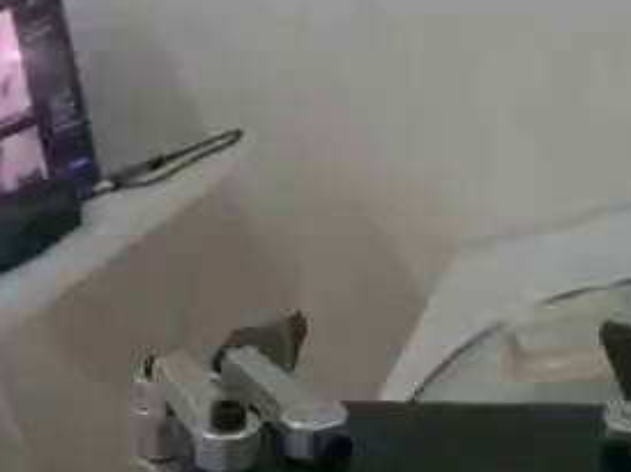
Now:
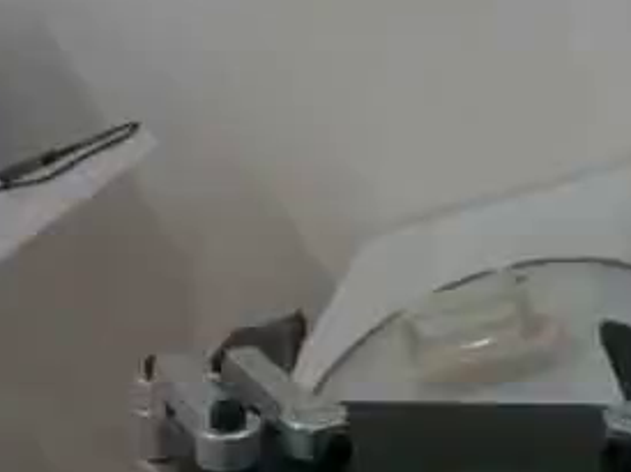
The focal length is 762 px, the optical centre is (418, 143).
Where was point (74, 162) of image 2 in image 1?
[181, 166]
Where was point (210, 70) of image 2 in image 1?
[309, 80]
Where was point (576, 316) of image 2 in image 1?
out of view
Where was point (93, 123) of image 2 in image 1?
[196, 131]
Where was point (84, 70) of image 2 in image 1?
[189, 79]
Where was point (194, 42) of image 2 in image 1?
[295, 53]
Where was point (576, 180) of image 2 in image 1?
out of view
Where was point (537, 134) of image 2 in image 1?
out of view
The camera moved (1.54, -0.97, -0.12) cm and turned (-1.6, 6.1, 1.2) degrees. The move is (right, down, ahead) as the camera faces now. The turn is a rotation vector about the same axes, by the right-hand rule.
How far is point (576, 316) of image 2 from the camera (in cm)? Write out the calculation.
Same point in image 1: out of view, so can't triangulate
Depth by eye ≈ 55.1 cm
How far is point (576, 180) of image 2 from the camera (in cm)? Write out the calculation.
Same point in image 1: out of view, so can't triangulate
Depth by eye ≈ 77.6 cm
